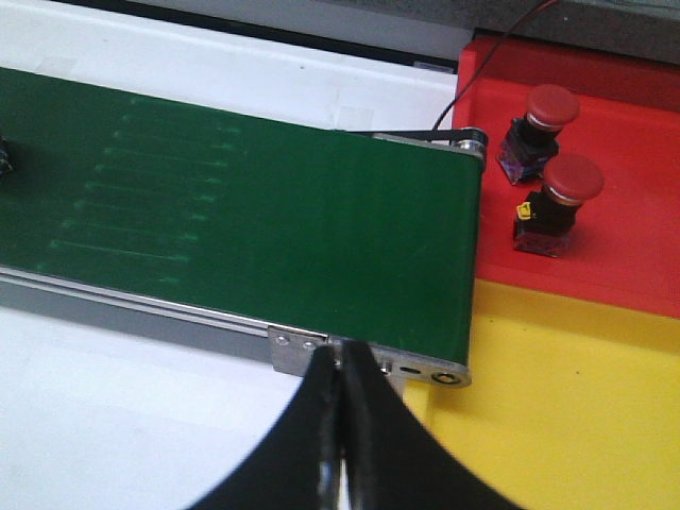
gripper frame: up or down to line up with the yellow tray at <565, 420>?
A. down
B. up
A

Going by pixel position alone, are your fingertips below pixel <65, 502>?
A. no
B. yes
A

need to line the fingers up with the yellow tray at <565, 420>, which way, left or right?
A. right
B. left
A

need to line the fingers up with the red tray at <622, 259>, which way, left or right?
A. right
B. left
A

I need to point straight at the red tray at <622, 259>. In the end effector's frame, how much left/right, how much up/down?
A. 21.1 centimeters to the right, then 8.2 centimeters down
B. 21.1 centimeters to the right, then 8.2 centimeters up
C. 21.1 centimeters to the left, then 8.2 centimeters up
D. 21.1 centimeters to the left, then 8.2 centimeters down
A

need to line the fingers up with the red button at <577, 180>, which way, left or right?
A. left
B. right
B

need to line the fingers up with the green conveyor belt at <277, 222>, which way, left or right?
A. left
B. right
A

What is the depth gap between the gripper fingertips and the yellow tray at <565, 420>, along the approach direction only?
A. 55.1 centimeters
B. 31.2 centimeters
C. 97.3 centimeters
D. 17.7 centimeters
D

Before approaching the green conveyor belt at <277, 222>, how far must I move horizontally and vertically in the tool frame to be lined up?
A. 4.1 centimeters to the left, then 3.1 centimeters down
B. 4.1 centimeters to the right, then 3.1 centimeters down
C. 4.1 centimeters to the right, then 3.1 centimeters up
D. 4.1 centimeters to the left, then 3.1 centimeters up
A

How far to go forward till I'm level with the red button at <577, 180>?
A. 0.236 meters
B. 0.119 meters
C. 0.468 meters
A

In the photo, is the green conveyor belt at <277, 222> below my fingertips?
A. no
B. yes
A

